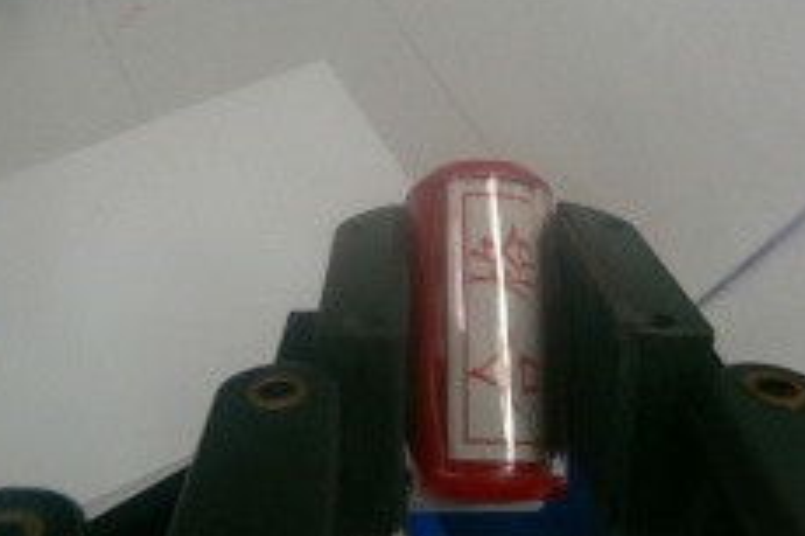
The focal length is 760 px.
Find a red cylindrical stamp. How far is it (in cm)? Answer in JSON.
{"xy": [488, 460], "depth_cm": 8.6}
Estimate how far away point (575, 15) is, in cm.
27.2
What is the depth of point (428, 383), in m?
0.090
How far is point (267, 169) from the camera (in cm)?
23.2
